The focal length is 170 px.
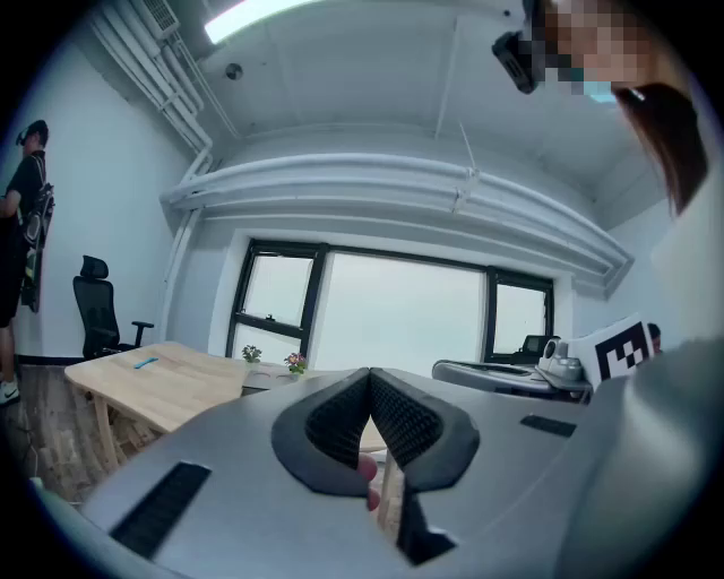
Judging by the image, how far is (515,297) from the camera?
4.547 ft

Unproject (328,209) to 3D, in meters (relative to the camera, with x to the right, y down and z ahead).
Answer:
(-0.316, -0.692, 1.400)

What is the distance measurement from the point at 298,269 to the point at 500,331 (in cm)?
208.7

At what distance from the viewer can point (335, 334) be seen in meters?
1.541

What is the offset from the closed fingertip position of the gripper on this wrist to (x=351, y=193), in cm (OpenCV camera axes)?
(-10.5, -73.4, 102.0)

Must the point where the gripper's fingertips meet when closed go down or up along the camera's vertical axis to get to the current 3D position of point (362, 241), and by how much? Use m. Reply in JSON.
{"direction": "up", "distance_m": 0.466}

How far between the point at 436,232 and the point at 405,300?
25.47 inches

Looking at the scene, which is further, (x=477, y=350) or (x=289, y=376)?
(x=477, y=350)

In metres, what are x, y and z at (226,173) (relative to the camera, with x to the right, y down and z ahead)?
(-1.066, -0.892, 0.954)

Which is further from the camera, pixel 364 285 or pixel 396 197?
pixel 364 285

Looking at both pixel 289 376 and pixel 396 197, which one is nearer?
pixel 289 376

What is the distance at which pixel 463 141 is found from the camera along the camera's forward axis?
136.7 centimetres

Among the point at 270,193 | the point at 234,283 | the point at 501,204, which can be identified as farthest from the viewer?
the point at 234,283

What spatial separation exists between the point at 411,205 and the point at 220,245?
191.3 cm

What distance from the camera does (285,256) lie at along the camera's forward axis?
5.528 feet

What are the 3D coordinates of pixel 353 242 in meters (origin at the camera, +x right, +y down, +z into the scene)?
(-0.102, -0.420, 1.518)

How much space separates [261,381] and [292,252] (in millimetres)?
1350

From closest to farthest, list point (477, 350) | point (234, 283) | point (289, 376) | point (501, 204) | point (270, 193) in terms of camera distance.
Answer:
1. point (289, 376)
2. point (501, 204)
3. point (270, 193)
4. point (477, 350)
5. point (234, 283)

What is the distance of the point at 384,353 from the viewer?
1466mm

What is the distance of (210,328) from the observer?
1301 mm

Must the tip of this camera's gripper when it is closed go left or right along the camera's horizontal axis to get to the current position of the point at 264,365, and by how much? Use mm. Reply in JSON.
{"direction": "left", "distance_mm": 615}

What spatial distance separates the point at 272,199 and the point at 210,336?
143.1 cm

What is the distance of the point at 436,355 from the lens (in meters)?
1.414

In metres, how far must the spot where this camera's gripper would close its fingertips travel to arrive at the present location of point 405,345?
1.469

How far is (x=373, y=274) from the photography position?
1606 mm

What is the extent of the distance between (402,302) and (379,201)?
883 mm

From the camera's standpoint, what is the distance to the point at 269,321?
1.578 m
